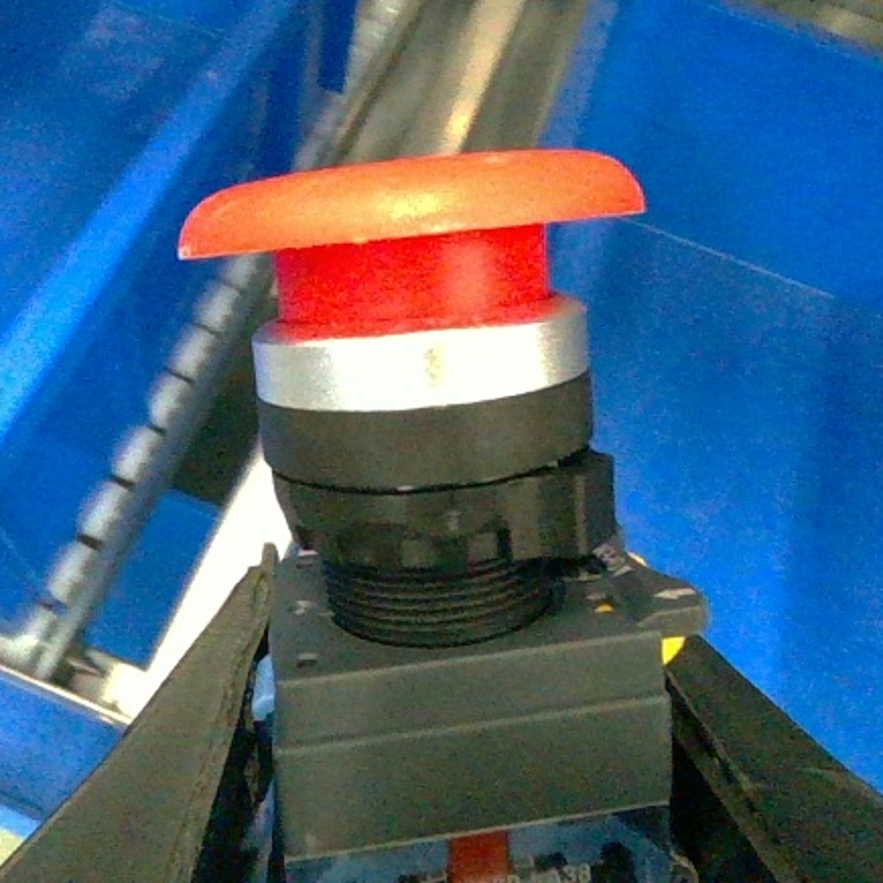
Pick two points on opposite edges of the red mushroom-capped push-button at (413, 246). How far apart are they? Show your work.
True size: about 1.4 cm
Endpoints: (405, 159), (421, 329)
Apparent size = sqrt((421 - 405)^2 + (329 - 159)^2) = 171 px
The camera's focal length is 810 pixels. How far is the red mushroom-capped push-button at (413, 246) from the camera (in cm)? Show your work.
Depth = focal length * true size / apparent size = 810 * 1.4 / 171 = 6.6 cm
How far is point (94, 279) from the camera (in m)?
0.30
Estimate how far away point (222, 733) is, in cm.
6.7
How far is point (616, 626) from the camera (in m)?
0.07
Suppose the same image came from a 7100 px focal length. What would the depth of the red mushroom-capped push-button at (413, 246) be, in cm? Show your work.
Depth = focal length * true size / apparent size = 7100 * 1.4 / 171 = 58.1 cm
